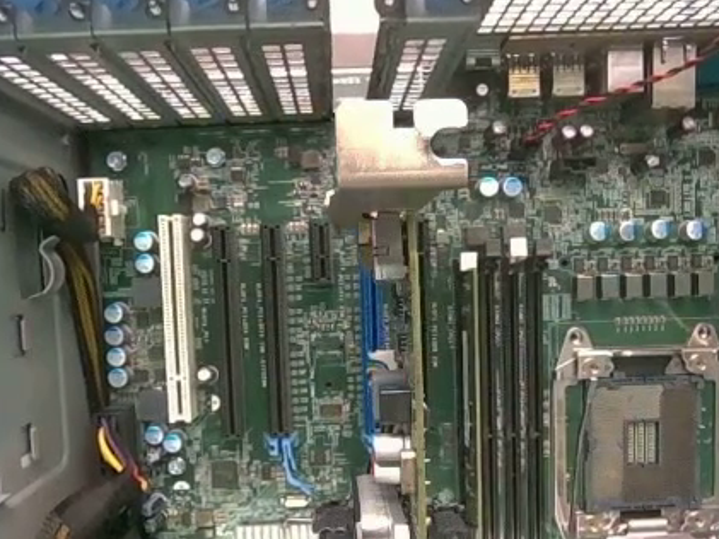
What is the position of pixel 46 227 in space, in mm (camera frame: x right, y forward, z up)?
(-104, 222, 14)

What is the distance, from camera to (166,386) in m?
0.271

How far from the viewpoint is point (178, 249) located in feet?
0.891

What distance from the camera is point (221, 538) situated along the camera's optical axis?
284 millimetres

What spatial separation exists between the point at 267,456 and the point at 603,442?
146 millimetres

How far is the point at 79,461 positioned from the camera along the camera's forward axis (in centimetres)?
26.7

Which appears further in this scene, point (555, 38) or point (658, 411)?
point (658, 411)

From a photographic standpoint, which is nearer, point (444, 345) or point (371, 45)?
point (371, 45)

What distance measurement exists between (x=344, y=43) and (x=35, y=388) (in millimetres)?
159

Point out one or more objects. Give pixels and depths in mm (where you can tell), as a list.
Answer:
- empty CPU socket (649, 446): 289 mm
- gpu (385, 529)

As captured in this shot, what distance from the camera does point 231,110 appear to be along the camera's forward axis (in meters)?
0.264

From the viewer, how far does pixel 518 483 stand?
285mm

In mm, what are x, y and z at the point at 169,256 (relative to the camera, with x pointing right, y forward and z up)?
(-77, 272, 5)

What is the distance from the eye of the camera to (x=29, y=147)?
24.3 cm

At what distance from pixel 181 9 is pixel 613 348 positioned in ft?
0.708

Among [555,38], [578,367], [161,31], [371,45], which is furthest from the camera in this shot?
[578,367]

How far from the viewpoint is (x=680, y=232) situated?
289 millimetres

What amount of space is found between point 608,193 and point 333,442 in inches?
6.25
